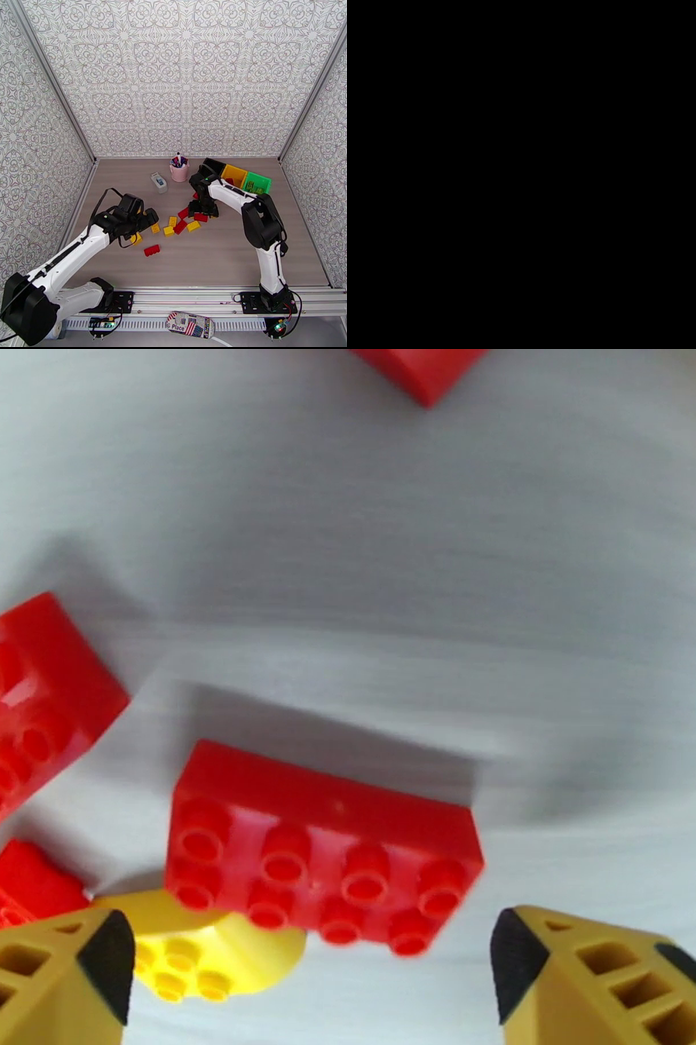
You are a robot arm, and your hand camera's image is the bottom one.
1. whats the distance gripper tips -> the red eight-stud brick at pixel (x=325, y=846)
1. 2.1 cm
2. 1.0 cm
1. 2.1 cm
